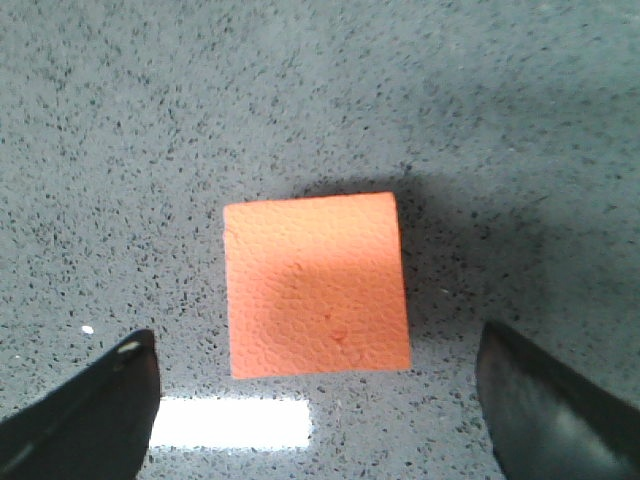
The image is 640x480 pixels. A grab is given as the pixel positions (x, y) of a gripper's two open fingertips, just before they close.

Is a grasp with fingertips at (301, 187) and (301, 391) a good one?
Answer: Yes

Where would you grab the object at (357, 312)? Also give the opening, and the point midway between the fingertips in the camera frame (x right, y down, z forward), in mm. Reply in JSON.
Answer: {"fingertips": [[217, 291], [423, 276]], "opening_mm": 83, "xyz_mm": [1, 22, 197]}

